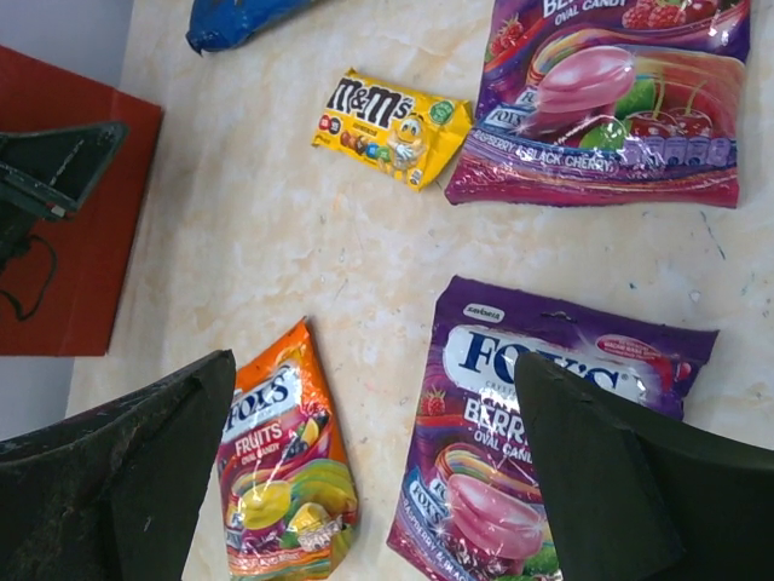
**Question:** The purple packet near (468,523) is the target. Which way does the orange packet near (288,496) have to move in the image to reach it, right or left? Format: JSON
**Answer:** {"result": "right"}

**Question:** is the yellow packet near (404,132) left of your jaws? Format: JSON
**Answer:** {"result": false}

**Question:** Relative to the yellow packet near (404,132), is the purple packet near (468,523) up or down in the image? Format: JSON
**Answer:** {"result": "down"}

